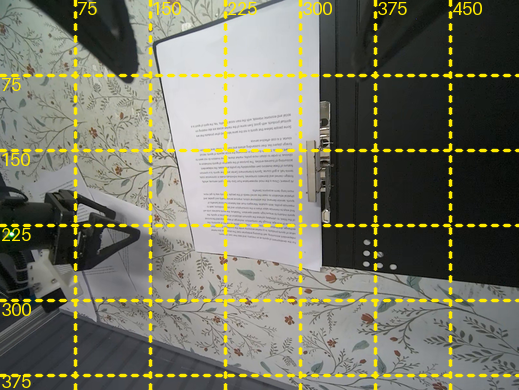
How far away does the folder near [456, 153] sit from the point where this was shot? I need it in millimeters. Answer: Depth: 233 mm.
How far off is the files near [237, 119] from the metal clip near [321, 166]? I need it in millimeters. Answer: It comes to 122 mm.
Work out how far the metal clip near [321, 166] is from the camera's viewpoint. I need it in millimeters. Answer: 268 mm, roughly.
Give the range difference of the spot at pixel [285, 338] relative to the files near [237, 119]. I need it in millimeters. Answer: Roughly 94 mm farther from the camera.
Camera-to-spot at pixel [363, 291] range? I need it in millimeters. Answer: Close to 312 mm.
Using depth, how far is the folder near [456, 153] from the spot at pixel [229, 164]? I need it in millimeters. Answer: 254 mm or so.
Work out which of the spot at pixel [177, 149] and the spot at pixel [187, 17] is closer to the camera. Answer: The spot at pixel [187, 17], it seems.
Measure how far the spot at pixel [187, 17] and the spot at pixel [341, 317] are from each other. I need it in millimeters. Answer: Approximately 439 mm.
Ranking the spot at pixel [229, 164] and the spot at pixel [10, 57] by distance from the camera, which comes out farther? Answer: That would be the spot at pixel [10, 57].
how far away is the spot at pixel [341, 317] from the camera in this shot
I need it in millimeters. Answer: About 335 mm.
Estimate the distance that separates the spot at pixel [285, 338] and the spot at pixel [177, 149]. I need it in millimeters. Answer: ~346 mm
